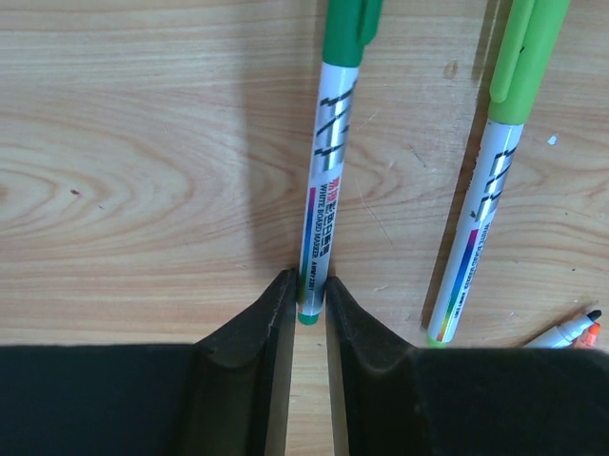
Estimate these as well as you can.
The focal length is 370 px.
**How far does the camera sit from the point at (222, 132)? Answer in centimetres. No need to be exact.**
12 cm

**How far does the camera sit from the point at (578, 238)? Answer in centimetres. No need to be exact.**
14 cm

**How far does the camera sit from the lime-capped twin at pixel (485, 199)? Answer in centimetres. No need to be exact.**
12 cm

